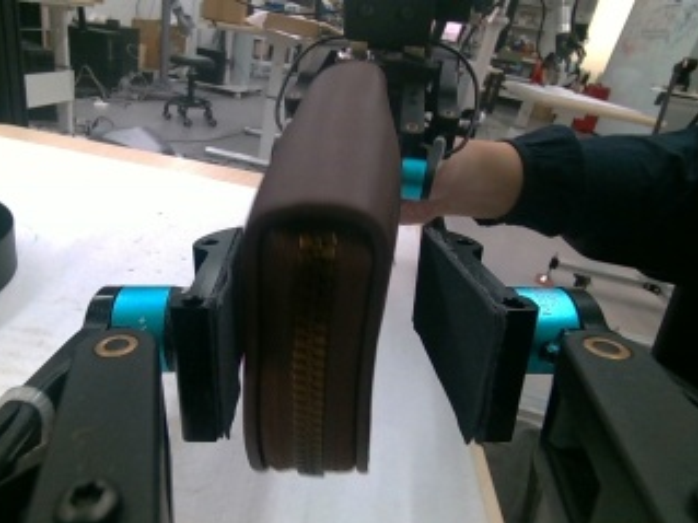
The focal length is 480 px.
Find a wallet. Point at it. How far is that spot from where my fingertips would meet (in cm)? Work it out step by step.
Where the fingertips would meet: at (331, 294), depth: about 11.4 cm
Wallet: at (320, 272), depth: about 8.4 cm
Forward = object depth - fingertip depth = 8.4 - 11.4 = -3.0 cm
Right of the fingertips: about -0.4 cm
Down from the fingertips: about -0.6 cm
Total distance = sqrt(forward^2 + right^2 + down^2) = sqrt((-3.0)^2 + (-0.4)^2 + (-0.6)^2) = 3.1 cm
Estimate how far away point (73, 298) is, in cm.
29.6
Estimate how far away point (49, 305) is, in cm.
28.6
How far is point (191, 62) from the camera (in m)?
3.725
